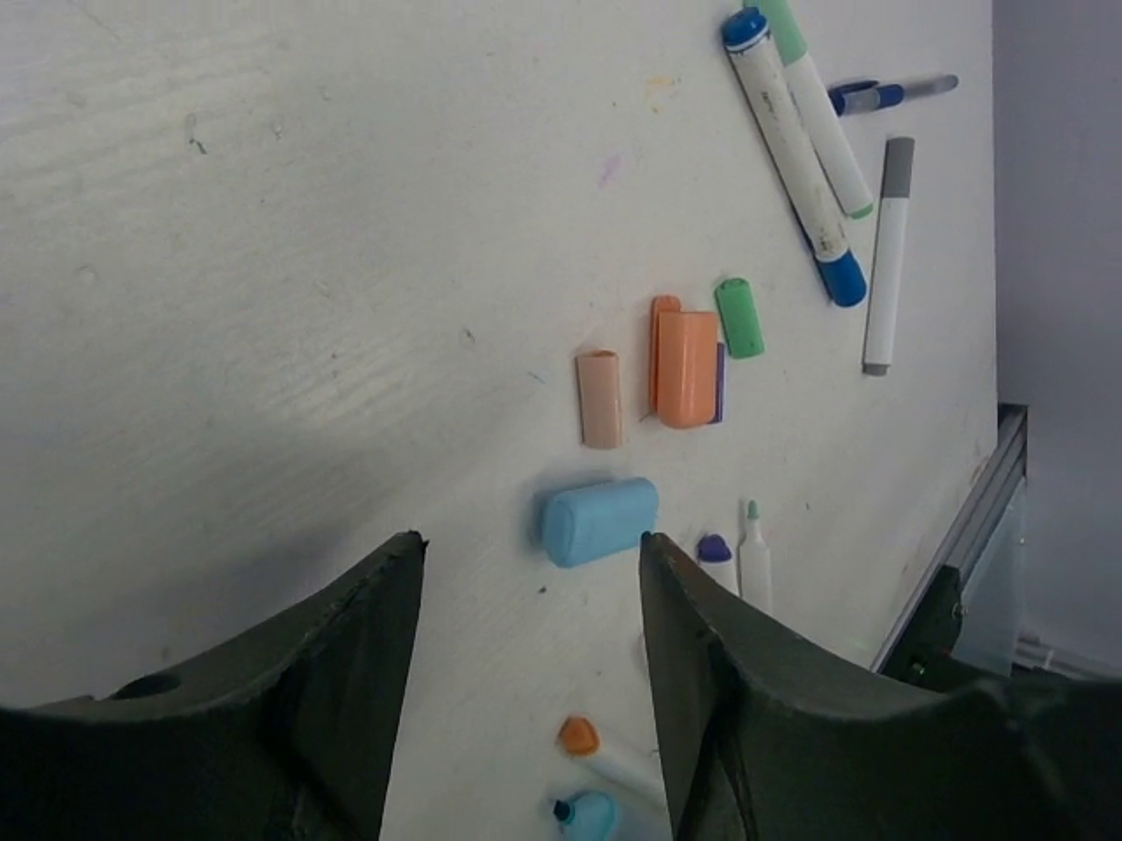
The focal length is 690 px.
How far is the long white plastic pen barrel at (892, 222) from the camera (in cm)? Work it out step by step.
Actual size: about 12.2 cm
Endpoints: (876, 375), (902, 137)
Size in pixels = sqrt((902 - 876)^2 + (375 - 137)^2) = 239 px
Depth = focal length * actual size / size in pixels = 690 * 12.2 / 239 = 35.2 cm
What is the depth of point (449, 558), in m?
0.191
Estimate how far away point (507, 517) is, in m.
0.204
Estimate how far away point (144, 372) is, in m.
0.132
